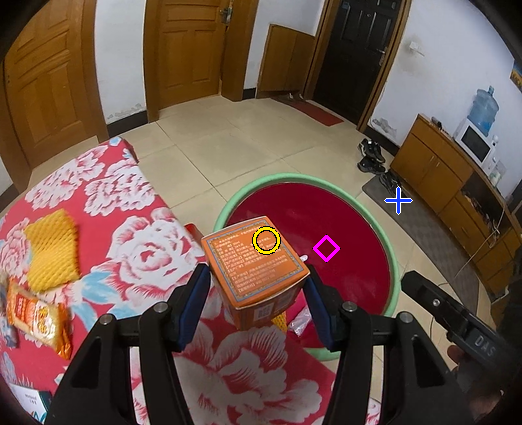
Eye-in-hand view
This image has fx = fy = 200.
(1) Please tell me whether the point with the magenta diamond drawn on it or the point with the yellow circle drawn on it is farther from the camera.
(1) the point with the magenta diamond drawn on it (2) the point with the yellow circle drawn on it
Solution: 1
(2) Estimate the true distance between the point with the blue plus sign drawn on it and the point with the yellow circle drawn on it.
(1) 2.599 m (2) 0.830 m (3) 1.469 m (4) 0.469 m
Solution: 3
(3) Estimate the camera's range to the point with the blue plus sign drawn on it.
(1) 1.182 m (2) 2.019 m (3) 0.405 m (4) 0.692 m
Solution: 1
